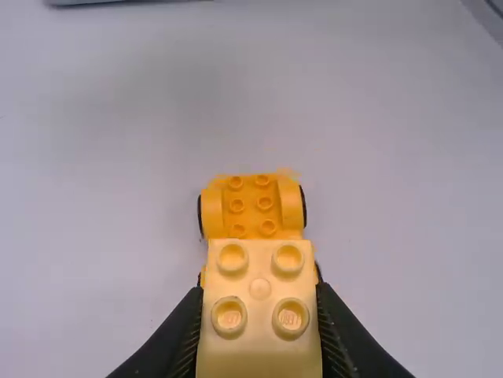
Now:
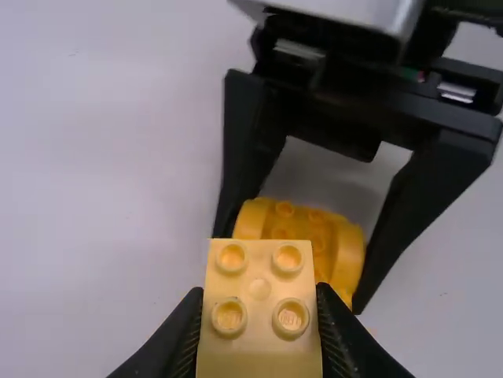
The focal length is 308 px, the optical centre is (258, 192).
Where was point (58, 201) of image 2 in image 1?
[11, 262]
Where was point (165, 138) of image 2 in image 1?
[96, 179]
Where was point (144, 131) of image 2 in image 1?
[76, 177]
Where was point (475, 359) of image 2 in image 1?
[382, 290]
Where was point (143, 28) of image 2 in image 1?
[55, 80]
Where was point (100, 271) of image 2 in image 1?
[63, 310]
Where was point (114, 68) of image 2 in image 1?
[35, 125]
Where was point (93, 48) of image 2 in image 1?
[10, 111]
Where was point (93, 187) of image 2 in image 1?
[41, 240]
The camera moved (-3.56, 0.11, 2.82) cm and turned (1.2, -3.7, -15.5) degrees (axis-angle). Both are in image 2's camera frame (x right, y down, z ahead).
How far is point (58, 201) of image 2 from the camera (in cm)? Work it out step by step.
Match in image 1: (11, 262)
Lens distortion: small
With the camera's turn undone = (11, 262) rotated by (-1.2, 3.7, 15.5) degrees = (31, 202)
Shift in x = 31 - 58 = -27 px
Pixels from centre = 31 - 258 = -227 px
Depth = (focal length * move right - pixels from centre * move ahead) / shift = (308 * (-3.56) - (-227) * 2.82) / (-27) = (-1096.48 - (-640.14)) / (-27) = -456.34 / (-27) = 16.9 cm
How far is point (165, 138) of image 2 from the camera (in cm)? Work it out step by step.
Match in image 1: (96, 179)
Lens distortion: small
With the camera's turn undone = (96, 179) rotated by (-1.2, 3.7, 15.5) degrees = (129, 147)
Shift in x = 129 - 165 = -36 px
Pixels from centre = 129 - 258 = -129 px
Depth = (focal length * move right - pixels from centre * move ahead) / shift = (308 * (-3.56) - (-129) * 2.82) / (-36) = (-1096.48 - (-363.78)) / (-36) = -732.7 / (-36) = 20.4 cm
